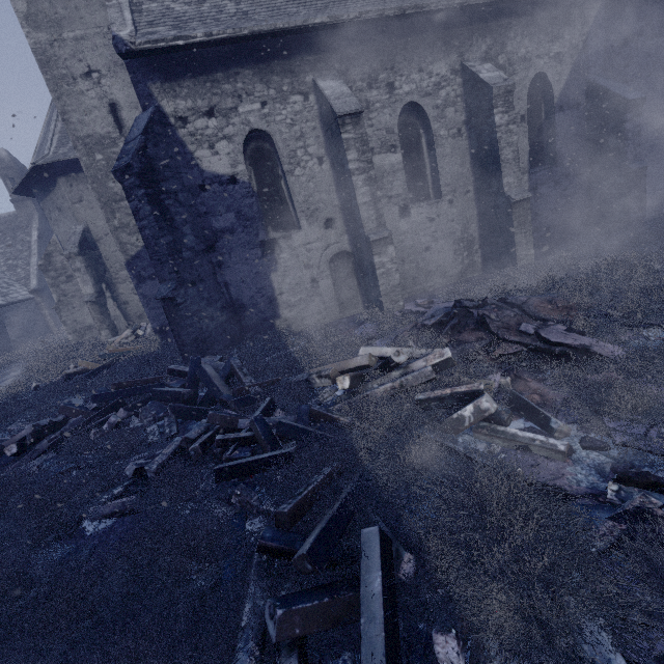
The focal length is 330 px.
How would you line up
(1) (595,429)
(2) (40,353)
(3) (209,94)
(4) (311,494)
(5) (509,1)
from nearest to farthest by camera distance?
(4) (311,494) < (1) (595,429) < (3) (209,94) < (5) (509,1) < (2) (40,353)

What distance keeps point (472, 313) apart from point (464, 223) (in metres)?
5.52

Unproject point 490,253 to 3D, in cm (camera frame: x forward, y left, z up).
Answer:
(1056, -503, 249)

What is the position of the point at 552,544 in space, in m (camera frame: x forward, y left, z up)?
(2.48, -1.65, -1.59)

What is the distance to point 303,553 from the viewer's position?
2520 mm

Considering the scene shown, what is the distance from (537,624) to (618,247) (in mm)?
9799

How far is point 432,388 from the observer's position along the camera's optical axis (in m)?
4.79

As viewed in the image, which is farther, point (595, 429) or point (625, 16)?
point (625, 16)

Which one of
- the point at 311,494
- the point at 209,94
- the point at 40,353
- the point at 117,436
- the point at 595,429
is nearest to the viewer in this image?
the point at 311,494

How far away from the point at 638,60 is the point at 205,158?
14353 mm

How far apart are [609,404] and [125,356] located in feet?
41.0

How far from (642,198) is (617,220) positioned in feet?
2.59

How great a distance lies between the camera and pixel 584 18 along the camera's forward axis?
9805 millimetres

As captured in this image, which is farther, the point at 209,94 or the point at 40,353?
the point at 40,353

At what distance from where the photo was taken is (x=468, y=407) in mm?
4012

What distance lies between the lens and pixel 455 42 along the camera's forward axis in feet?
29.7

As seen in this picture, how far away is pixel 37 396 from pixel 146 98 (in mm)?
8226

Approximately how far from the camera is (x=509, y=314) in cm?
558

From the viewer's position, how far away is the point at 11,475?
5.27 meters

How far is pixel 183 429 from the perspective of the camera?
20.0 feet

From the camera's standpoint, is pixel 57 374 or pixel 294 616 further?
pixel 57 374

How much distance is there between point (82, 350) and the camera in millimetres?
12906

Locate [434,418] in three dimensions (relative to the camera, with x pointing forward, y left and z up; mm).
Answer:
(4359, -1342, -1138)
